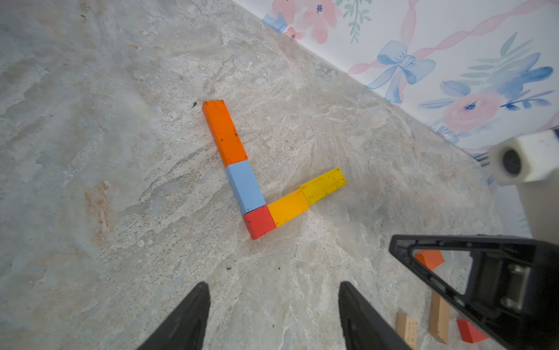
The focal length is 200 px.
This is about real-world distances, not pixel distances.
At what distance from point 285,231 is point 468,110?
2.131 ft

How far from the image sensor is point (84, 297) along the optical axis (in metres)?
0.16

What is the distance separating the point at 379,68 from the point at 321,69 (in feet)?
0.55

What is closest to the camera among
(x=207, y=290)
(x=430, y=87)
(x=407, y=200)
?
(x=207, y=290)

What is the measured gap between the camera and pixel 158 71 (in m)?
0.26

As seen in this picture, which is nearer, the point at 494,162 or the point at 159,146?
the point at 494,162

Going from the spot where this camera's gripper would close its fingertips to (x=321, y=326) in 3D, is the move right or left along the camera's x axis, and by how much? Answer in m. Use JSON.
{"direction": "right", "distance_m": 0.056}

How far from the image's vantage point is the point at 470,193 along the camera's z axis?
1.793 feet

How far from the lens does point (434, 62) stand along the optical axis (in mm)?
458

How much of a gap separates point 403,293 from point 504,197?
0.61 meters

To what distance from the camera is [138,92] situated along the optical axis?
0.24 metres

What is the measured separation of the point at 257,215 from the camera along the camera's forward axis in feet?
0.78

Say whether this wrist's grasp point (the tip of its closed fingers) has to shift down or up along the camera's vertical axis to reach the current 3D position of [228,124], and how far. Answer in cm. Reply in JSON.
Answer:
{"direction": "up", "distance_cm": 11.7}

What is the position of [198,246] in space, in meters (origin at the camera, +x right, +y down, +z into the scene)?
(-0.083, 0.069, 0.211)

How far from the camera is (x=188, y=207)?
0.721 feet

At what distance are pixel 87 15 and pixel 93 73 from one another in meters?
0.08

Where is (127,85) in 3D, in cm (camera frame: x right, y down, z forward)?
(-17.9, -10.5, 23.6)

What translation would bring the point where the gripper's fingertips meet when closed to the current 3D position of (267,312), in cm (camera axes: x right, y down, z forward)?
(-0.9, 9.0, 12.3)

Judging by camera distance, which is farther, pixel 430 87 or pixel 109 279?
pixel 430 87

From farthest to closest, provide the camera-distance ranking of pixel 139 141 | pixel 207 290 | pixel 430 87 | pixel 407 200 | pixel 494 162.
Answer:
pixel 430 87 → pixel 407 200 → pixel 139 141 → pixel 494 162 → pixel 207 290

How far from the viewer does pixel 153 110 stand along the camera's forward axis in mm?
239

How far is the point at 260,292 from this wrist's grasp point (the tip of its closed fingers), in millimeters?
147

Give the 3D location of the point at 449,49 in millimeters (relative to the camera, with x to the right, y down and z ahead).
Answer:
(384, -265, 431)

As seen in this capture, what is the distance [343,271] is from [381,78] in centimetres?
46.4

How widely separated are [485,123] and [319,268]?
27.23 inches

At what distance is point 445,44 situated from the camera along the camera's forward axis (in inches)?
16.69
